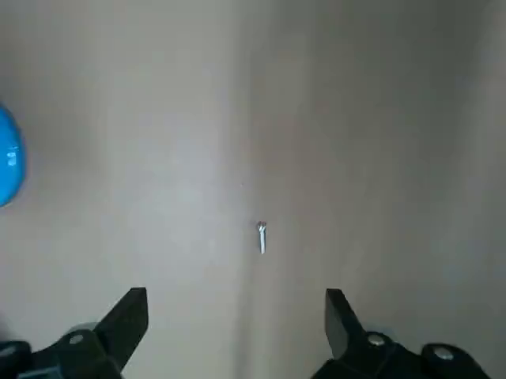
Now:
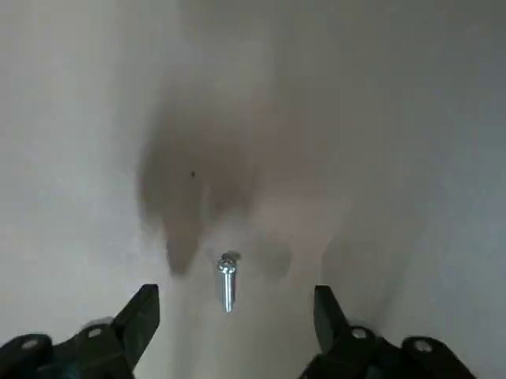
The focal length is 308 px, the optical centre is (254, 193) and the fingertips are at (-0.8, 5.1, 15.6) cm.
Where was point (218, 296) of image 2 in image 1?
[256, 245]
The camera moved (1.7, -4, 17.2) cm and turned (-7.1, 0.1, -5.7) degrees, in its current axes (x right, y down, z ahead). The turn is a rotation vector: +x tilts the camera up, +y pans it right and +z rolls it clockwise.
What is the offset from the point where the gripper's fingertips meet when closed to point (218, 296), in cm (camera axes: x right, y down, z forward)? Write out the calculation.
Same point in image 1: (256, 245)
Lens distortion: small
Without the rotation = (256, 245) rotated by (7.1, -0.1, 5.7) degrees = (252, 206)
Disparity in y = 206 − 296 = -90 px
Pixels from centre = 206 − 193 = 13 px
Depth = (focal length × move down − pixels from centre × move ahead) / disparity = (308 × (-4) − 13 × 17.2) / (-90) = (-1232 − 223.6) / (-90) = -1455.6 / (-90) = 16.2 cm
Right of the camera = (x − centre x) × depth / focal length = (218 − 254) × 16.2 / 308 = -1.9 cm
Down from the camera = (y − centre y) × depth / focal length = (296 − 193) × 16.2 / 308 = 5.4 cm
From the fingertips = (right, down, depth) − fingertips = (-1.9, 5.4, 16.2) − (-0.8, 5.1, 15.6) = (-1.1, 0.3, 0.6) cm
Is that point where the fingertips would close? yes
